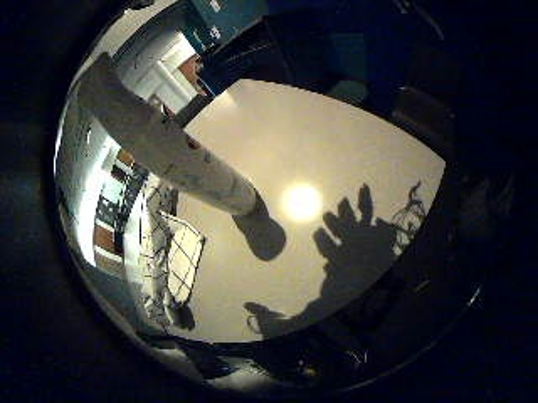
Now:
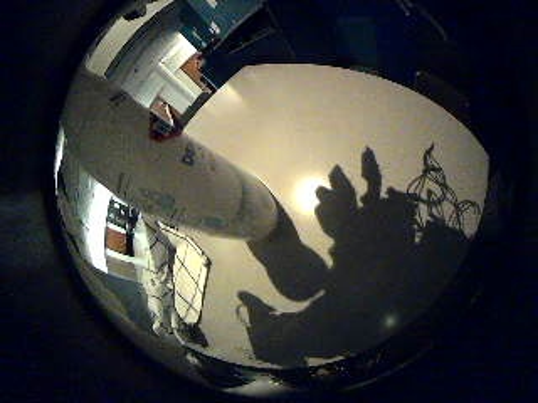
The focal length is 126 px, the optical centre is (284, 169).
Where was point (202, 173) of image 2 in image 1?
[214, 167]
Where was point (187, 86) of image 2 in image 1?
[183, 87]
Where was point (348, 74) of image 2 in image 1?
[320, 99]
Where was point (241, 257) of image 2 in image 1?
[229, 232]
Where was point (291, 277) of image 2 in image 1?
[263, 243]
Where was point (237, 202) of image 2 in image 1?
[231, 185]
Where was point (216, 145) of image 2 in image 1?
[213, 150]
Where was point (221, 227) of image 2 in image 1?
[221, 199]
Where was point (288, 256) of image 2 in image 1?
[261, 227]
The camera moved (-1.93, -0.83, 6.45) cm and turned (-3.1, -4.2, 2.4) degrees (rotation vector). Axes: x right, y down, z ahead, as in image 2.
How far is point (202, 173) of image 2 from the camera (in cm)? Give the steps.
Match in image 1: (214, 167)
Lens distortion: too large to triangulate
Depth ≈ 6.2 cm
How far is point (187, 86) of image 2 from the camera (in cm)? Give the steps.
Match in image 1: (183, 87)
Lens distortion: too large to triangulate
Depth ≈ 362.6 cm
